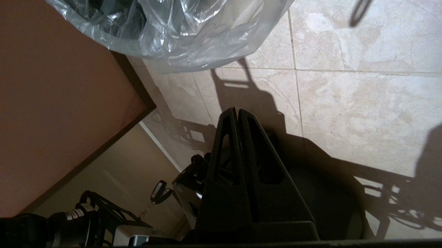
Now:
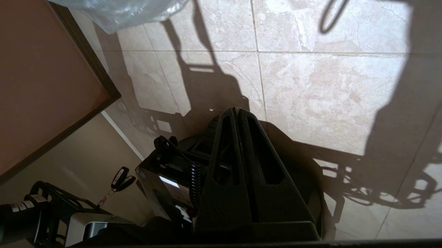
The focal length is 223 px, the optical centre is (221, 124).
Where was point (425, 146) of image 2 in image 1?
out of view
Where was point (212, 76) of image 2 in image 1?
[247, 92]
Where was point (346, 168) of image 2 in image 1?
[393, 188]
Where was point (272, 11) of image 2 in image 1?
[312, 31]
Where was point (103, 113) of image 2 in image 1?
[140, 123]
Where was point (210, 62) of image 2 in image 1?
[245, 79]
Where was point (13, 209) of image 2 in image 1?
[68, 217]
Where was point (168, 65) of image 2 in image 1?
[202, 80]
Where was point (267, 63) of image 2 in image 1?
[306, 80]
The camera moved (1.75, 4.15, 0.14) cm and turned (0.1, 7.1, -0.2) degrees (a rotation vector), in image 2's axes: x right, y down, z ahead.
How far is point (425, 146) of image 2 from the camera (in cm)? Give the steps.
Match in image 1: out of view, so can't triangulate
Estimated depth ≈ 41.0 cm
